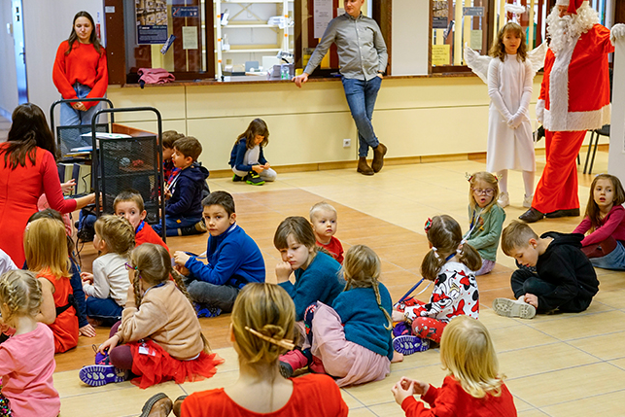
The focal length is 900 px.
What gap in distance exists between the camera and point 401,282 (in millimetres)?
5955

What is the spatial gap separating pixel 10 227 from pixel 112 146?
1034mm

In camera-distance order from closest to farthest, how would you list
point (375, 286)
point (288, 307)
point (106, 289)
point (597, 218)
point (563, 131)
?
point (288, 307) → point (375, 286) → point (106, 289) → point (597, 218) → point (563, 131)

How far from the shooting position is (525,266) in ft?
18.3

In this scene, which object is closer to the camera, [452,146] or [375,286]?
[375,286]

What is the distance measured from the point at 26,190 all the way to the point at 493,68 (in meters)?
4.69

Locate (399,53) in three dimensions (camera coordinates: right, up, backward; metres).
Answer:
(1.06, 1.86, -10.89)

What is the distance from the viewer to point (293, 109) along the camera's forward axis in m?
10.4

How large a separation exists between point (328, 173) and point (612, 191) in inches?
192

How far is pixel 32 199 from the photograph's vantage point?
5792mm

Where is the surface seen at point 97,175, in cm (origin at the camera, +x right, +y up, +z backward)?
(-155, 24, -655)

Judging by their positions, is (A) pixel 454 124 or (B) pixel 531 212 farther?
(A) pixel 454 124

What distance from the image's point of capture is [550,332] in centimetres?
501

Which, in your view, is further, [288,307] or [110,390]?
[110,390]

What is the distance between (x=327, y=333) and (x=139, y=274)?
3.00 feet

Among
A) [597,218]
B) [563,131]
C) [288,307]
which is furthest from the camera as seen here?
[563,131]

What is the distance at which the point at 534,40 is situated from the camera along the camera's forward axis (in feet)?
39.7

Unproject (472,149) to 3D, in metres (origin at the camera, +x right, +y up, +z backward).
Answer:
(2.05, 0.76, -11.47)

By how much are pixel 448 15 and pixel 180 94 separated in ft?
11.8

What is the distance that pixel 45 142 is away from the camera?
592cm

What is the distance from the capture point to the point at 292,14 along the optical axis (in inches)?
431

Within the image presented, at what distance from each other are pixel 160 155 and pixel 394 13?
4972mm

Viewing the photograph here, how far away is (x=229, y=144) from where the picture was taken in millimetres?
10200
